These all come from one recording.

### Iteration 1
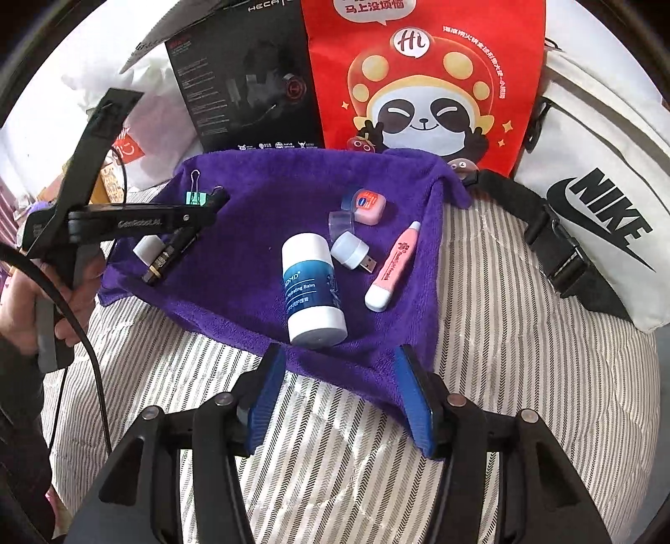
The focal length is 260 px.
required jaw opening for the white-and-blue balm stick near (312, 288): 3.4 cm

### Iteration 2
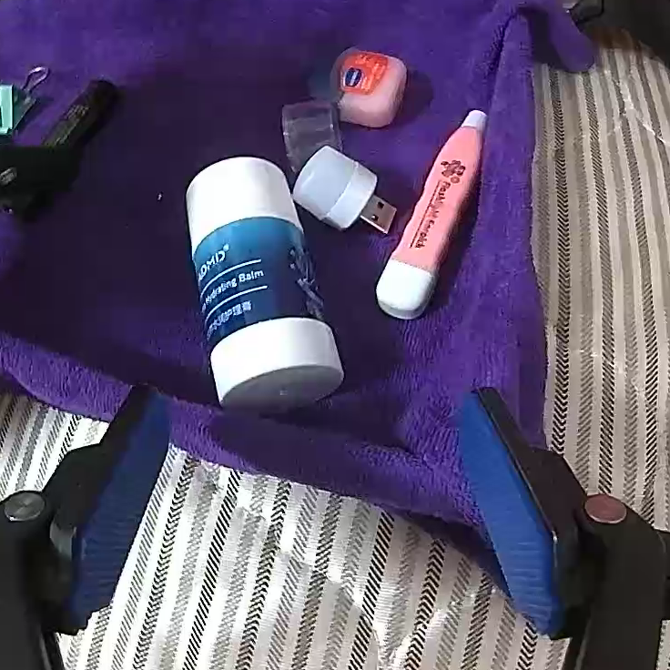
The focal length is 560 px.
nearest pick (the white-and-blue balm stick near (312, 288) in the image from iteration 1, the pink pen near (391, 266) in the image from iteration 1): The white-and-blue balm stick
